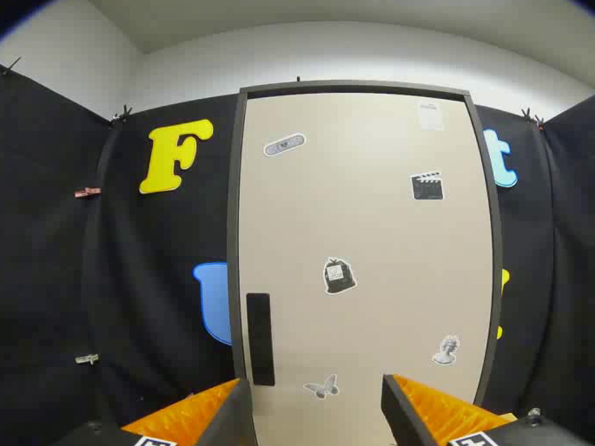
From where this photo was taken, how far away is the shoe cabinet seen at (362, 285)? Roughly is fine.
35cm
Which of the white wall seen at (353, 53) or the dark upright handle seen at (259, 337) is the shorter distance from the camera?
the dark upright handle
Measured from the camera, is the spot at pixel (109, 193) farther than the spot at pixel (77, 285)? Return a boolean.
true
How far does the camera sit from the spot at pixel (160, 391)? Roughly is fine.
79cm
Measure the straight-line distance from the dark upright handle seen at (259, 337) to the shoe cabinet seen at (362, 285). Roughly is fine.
16cm
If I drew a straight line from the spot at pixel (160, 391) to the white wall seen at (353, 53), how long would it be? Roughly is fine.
175cm
